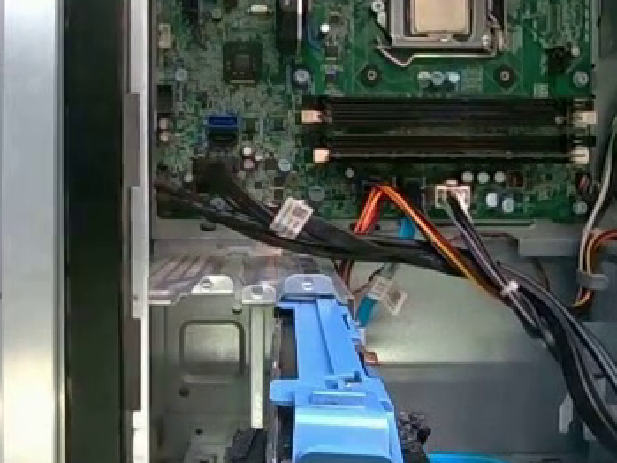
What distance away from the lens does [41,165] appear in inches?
15.49

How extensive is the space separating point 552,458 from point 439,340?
0.322ft

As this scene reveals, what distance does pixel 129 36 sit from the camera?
229mm

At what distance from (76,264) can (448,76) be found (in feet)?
0.785

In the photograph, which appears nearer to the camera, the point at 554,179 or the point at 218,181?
the point at 218,181

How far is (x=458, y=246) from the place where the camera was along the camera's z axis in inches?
13.61

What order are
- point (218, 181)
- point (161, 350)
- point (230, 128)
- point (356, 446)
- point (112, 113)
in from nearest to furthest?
point (356, 446) < point (112, 113) < point (218, 181) < point (230, 128) < point (161, 350)

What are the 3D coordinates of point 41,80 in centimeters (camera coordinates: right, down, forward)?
(-15.3, -8.6, 38.9)

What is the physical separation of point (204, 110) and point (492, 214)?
0.171 m

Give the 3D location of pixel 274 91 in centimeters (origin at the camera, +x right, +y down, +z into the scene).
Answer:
(-1.9, -7.8, 38.1)

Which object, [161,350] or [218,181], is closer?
[218,181]

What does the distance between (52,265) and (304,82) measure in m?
0.178

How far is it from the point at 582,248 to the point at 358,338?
9.67 inches

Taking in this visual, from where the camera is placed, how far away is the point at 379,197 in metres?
0.358

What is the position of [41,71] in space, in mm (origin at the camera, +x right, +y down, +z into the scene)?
(-153, -91, 389)

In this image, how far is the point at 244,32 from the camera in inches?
14.90

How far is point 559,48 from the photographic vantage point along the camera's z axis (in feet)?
1.258

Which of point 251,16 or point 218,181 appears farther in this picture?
point 251,16

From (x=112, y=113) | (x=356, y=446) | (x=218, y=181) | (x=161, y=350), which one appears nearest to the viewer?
(x=356, y=446)

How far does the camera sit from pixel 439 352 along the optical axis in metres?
0.418

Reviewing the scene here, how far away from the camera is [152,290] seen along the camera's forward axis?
10.45 inches

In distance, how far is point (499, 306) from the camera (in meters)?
0.418

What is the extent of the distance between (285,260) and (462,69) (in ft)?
0.491
